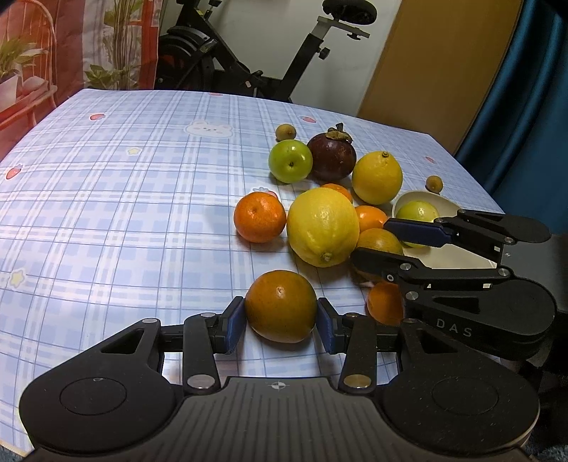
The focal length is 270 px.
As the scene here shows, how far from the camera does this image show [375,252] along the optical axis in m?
0.162

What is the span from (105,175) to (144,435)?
0.809ft

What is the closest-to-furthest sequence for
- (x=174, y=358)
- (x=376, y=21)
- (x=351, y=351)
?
(x=351, y=351) → (x=174, y=358) → (x=376, y=21)

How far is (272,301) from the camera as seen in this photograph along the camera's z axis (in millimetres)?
125

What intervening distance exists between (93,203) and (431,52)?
0.721 metres

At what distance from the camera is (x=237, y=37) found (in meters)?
0.955

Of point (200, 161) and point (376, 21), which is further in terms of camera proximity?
point (376, 21)

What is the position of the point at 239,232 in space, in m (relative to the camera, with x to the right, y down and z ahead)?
(-0.032, -0.005, 0.188)

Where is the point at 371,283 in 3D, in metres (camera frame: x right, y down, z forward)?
(0.069, 0.034, 0.198)

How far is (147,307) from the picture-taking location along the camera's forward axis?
143mm

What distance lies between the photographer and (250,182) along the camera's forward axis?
25.1cm

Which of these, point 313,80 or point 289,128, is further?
point 313,80

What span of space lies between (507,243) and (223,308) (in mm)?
189

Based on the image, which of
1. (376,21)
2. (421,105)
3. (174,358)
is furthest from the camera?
(376,21)

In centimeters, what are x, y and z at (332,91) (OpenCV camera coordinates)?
(23.3, -70.6, 110.5)

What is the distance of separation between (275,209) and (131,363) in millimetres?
142

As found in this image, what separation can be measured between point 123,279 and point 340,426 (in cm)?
15.9

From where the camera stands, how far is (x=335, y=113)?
468mm

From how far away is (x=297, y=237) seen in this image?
7.03 inches

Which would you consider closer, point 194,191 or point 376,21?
point 194,191

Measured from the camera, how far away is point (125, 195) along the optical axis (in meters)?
0.199

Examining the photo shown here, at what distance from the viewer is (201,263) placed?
0.176 metres

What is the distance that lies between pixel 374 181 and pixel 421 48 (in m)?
0.516
